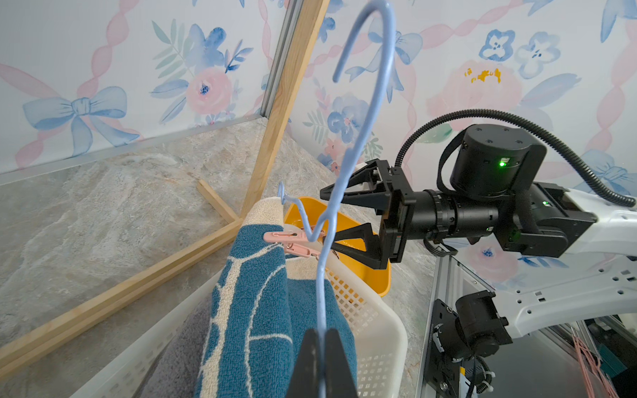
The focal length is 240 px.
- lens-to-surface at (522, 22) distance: 486 millimetres
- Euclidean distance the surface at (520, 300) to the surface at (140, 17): 807 millimetres
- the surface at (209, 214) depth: 481 millimetres
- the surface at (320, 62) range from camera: 731 millimetres
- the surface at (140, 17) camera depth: 425 millimetres
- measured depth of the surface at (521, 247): 253 millimetres
